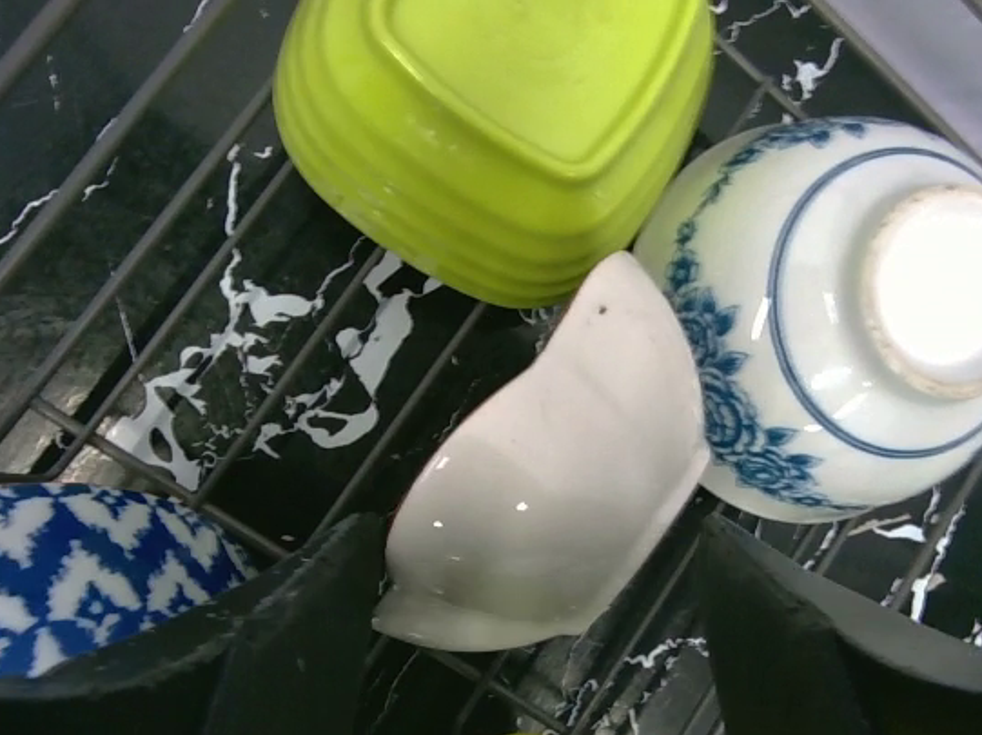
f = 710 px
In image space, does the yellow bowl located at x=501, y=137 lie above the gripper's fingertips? yes
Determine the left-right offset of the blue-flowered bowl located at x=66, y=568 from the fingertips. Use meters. left: 0.079
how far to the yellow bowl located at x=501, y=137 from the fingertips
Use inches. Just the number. 3.2
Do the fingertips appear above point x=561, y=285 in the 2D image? no
